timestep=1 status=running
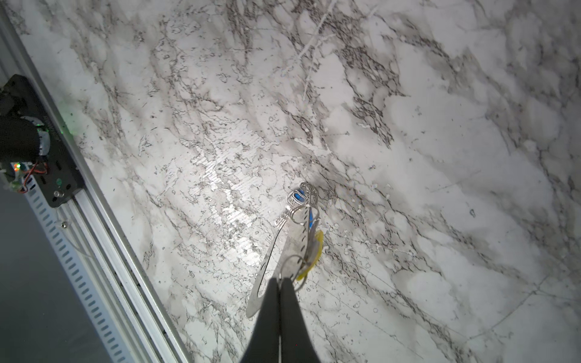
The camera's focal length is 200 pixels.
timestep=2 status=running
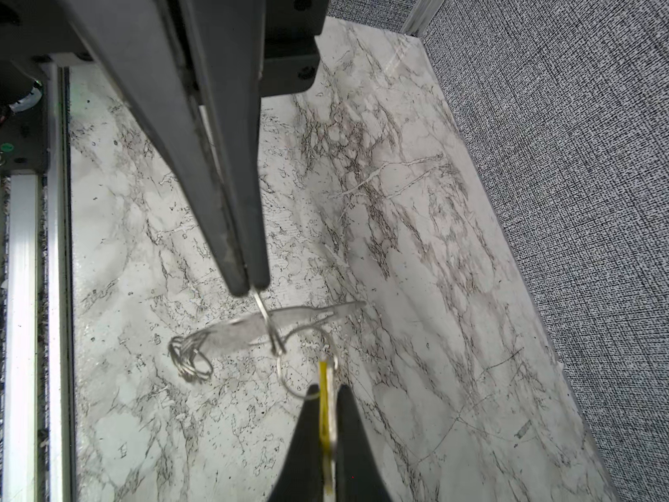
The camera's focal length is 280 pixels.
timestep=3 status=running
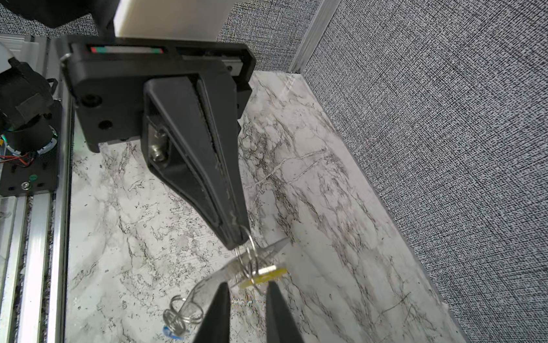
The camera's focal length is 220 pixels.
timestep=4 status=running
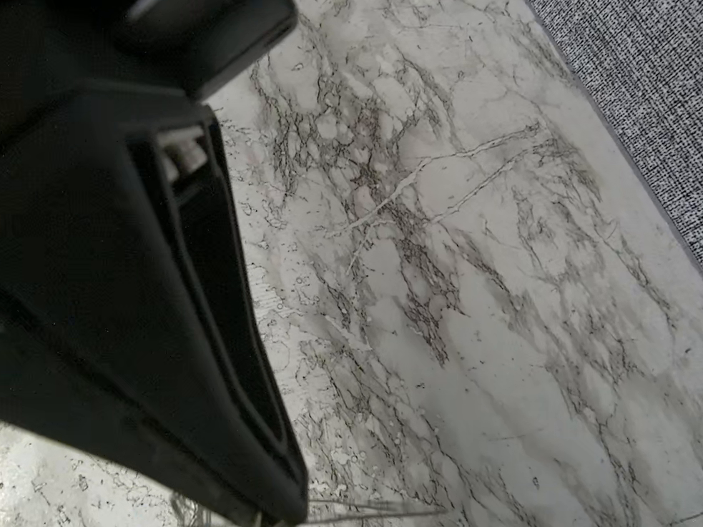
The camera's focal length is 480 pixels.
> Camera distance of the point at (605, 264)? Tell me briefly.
It's roughly 556 mm from the lens.
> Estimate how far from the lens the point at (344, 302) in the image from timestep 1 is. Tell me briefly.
259 mm.
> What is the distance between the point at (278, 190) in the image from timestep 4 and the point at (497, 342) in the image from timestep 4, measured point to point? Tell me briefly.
About 246 mm, straight-line.
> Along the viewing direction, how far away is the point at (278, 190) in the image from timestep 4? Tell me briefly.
It's roughly 474 mm from the lens.
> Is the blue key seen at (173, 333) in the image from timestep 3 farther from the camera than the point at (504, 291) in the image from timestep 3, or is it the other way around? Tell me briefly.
The point at (504, 291) in the image from timestep 3 is deeper.
